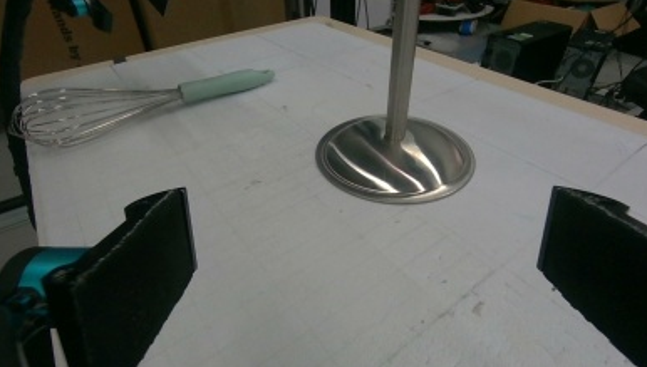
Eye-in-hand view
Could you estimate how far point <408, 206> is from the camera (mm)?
287 millimetres

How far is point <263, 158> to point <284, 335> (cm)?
18.5 centimetres

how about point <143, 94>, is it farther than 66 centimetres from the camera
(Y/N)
N

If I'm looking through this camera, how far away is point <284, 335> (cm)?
20.4 centimetres

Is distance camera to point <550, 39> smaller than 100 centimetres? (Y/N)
N

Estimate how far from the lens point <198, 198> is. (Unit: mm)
303 millimetres

